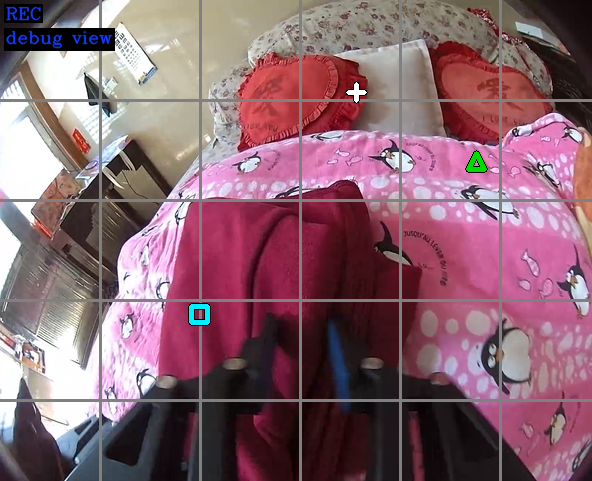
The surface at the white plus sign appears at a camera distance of 40.4 cm.
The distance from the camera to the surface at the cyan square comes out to 15.3 cm.
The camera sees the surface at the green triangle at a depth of 17.4 cm.
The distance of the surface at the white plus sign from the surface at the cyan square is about 53.7 cm.
